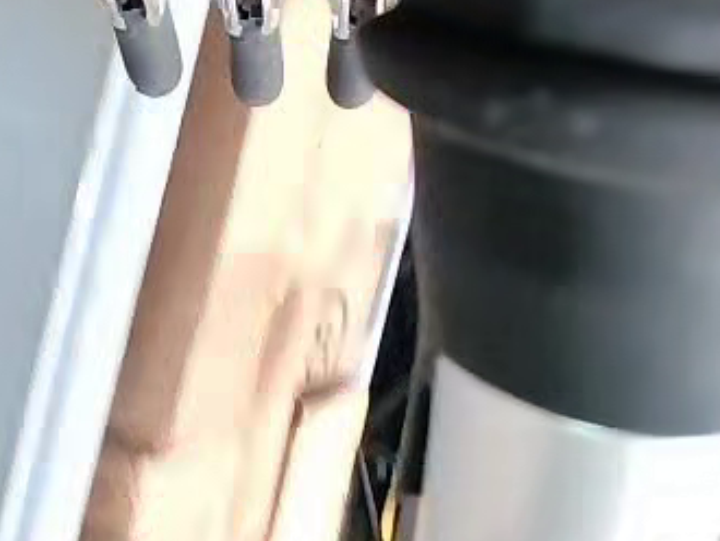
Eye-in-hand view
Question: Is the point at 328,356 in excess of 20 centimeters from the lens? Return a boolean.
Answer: True

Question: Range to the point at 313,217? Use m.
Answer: 0.366 meters.

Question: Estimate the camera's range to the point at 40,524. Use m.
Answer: 0.309 meters.

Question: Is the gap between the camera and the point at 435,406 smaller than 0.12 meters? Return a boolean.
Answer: True

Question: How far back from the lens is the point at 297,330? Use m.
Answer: It's about 0.403 meters away.

